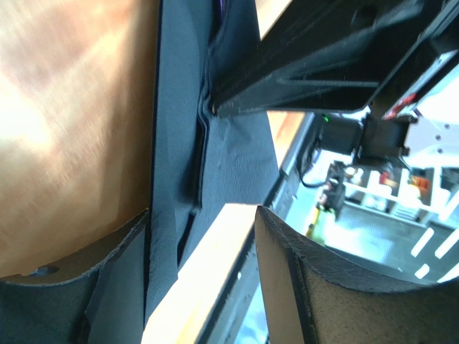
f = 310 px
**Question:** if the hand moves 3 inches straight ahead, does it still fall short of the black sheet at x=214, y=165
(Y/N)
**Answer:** N.

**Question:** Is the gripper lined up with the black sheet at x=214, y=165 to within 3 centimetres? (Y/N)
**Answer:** Y.

